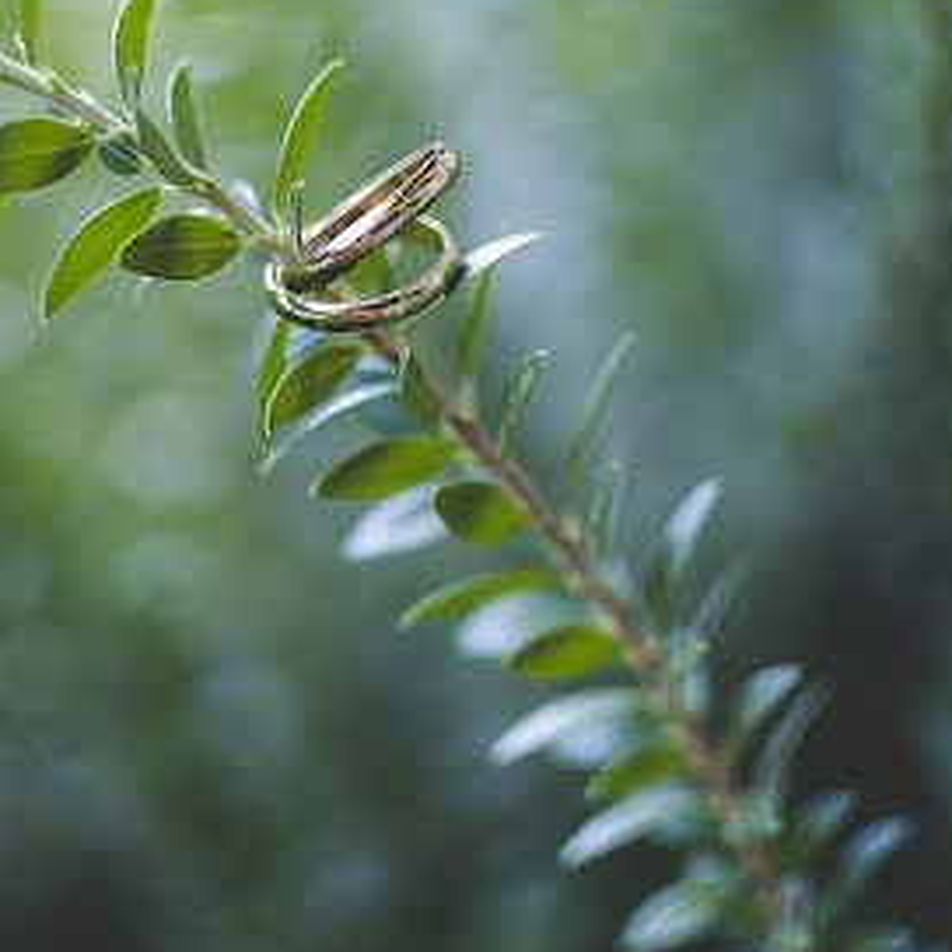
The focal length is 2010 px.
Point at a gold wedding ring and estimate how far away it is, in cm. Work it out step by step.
Location: (376, 306)
Endpoints: (281, 313), (460, 264)
Apparent span = √((460 − 281)² + (313 − 264)²) = 186 px
True span ≈ 1.9 cm
Depth = focal length × true span ÷ apparent span = 2010 × 1.9 ÷ 186 = 20.5 cm
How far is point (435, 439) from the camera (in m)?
0.241
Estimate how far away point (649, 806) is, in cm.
26.3
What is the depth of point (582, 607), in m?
0.265
